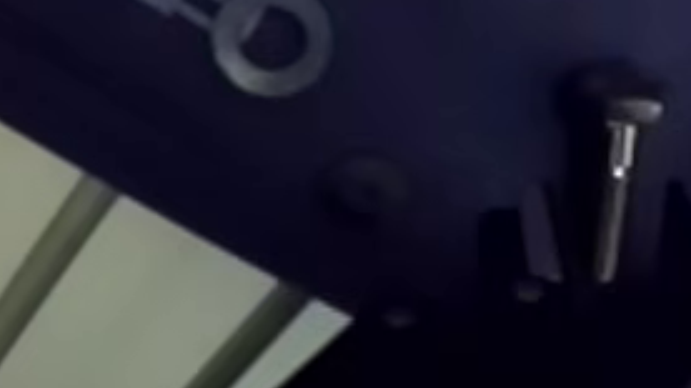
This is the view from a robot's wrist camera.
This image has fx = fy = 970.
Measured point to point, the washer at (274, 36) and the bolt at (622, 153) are 7.2 cm apart.
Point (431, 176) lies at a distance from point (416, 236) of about 1.4 cm.
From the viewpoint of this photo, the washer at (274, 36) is 18.5 cm away.
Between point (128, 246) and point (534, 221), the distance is 9.8 cm.
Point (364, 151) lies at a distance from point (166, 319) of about 6.6 cm.
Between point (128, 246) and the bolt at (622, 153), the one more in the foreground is the bolt at (622, 153).
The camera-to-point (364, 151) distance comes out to 19.8 cm.
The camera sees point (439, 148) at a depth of 19.7 cm.
